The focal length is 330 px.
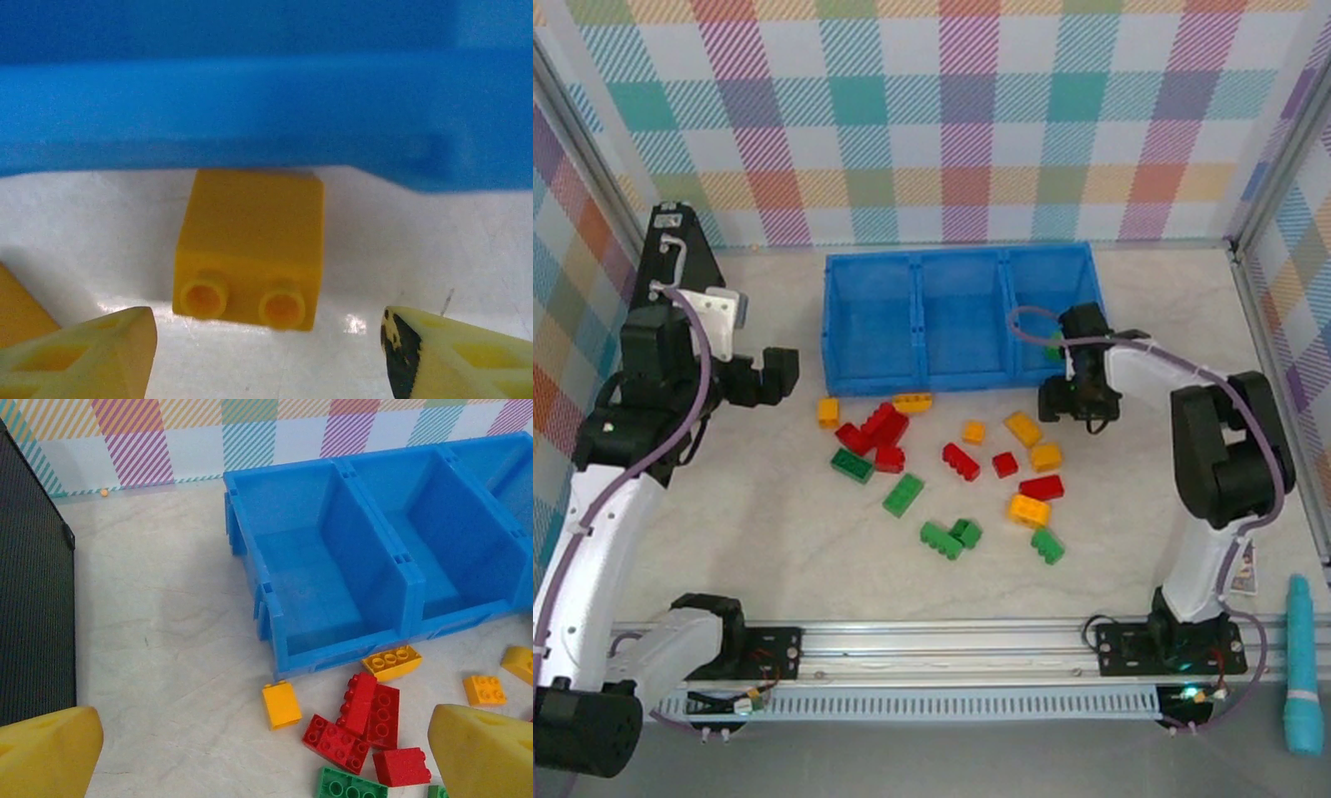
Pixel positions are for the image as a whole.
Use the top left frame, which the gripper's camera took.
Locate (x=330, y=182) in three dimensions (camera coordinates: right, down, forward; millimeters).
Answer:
(19, -5, 93)

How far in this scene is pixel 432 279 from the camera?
0.322 ft

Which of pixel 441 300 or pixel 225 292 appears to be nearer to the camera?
pixel 225 292

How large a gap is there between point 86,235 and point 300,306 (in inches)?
2.81

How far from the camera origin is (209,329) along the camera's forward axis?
10.6 centimetres

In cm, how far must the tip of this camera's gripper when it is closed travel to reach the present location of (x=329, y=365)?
3.1

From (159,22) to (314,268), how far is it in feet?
0.25

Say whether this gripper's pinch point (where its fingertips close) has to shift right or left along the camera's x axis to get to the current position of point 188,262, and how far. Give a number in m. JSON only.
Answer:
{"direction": "left", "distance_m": 0.017}

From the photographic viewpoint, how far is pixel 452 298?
0.326 ft

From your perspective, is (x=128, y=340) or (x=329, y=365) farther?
(x=329, y=365)

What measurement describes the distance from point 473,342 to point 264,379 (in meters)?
0.07

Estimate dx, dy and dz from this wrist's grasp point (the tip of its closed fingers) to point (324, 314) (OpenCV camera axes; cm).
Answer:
(1.8, 0.1, 1.0)

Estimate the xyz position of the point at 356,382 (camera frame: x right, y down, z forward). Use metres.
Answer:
(0.031, 0.061, 0.108)

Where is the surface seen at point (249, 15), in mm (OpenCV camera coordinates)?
(-3, -49, 86)

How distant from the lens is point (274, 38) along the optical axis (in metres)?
0.09

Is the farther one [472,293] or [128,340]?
[472,293]

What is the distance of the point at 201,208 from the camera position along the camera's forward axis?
0.254ft

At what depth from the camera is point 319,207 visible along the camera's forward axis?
3.23 inches

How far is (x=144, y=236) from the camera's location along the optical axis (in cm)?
9.9

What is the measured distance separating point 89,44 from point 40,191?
45 millimetres

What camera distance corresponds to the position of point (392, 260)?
9.7cm

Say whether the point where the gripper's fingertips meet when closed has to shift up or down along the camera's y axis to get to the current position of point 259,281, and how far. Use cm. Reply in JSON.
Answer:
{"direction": "up", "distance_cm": 1.8}

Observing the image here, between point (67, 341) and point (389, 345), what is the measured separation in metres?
0.08

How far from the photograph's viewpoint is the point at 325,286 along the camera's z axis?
0.329 feet

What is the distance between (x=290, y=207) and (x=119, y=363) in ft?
0.17
